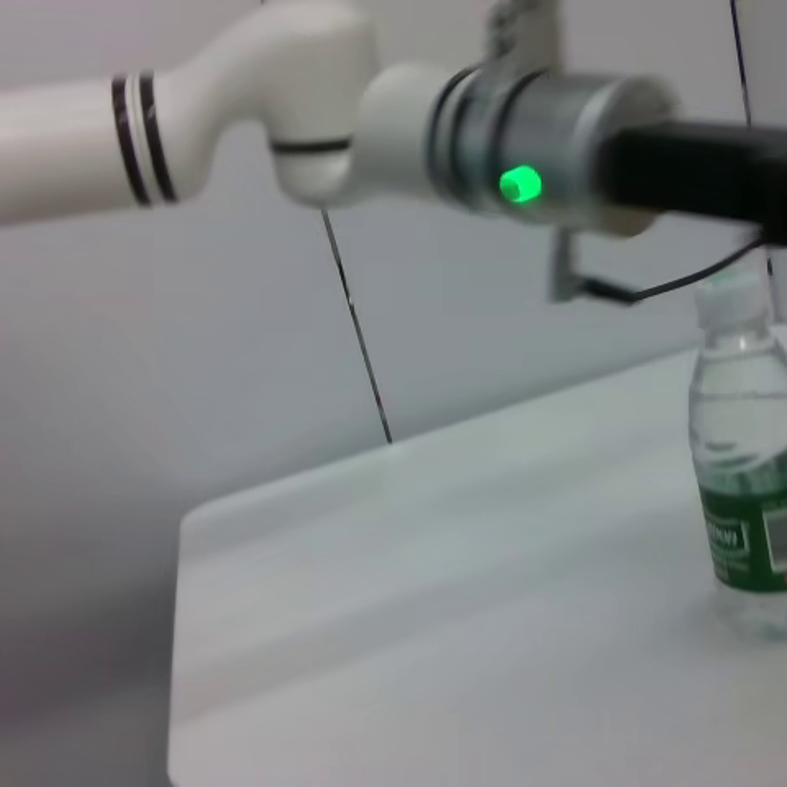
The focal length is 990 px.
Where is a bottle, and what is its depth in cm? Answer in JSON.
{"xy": [753, 438], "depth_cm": 46.1}
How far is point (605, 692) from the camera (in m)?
0.481
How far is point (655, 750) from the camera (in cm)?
43.4
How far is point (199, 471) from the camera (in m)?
0.873
